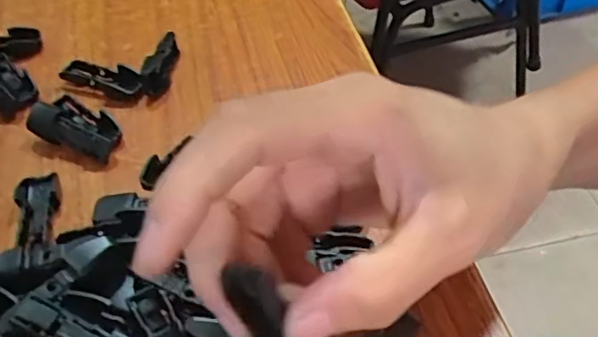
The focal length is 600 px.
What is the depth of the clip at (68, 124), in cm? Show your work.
Endpoints: (32, 107), (119, 144)
True size ≈ 5.0 cm
Apparent size = √((119 − 32)² + (144 − 107)²) = 95 px
Depth = focal length × true size / apparent size = 600 × 5.0 / 95 = 31.6 cm
